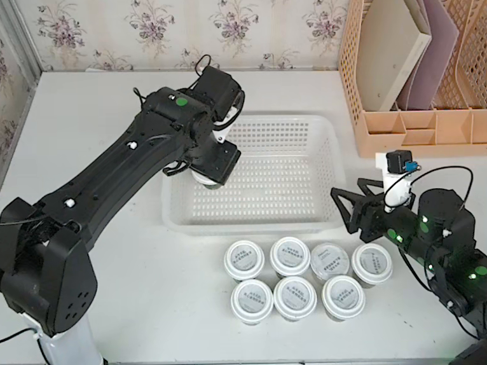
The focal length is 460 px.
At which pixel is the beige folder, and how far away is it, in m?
(395, 20), 0.959 m
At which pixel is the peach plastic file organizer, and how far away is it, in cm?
(417, 51), 90.1 cm
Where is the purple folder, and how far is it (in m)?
(419, 87), 1.054 m
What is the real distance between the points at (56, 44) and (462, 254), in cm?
104.7
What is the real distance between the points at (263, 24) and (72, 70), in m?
0.53
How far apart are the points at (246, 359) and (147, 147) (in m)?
0.47
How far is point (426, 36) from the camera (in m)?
0.88
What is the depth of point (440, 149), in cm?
104.7
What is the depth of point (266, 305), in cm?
77.4
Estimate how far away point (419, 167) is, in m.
0.67
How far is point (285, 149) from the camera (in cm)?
104.6
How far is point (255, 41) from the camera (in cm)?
121.1
